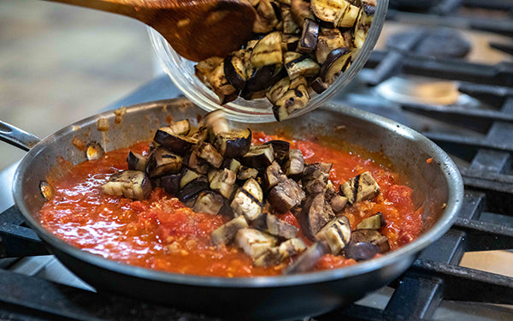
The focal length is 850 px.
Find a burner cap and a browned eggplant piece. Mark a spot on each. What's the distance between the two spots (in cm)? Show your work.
Burner cap: pixel (436, 43), depth ~ 111.8 cm
Browned eggplant piece: pixel (280, 252), depth ~ 55.8 cm
Offset in the image plane ~ 30.8 cm
Depth offset = 111.8 - 55.8 = 56.0 cm
Straight-line distance = sqrt(offset in the image plane**2 + depth offset**2) = sqrt(30.8**2 + 56.0**2) = 63.9 cm
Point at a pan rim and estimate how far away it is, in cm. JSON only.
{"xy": [262, 280], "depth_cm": 49.4}
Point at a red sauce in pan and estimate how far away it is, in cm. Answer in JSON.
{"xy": [192, 230], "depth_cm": 60.3}
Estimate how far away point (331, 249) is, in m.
0.586
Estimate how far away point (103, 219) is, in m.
0.626
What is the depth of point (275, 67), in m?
0.676
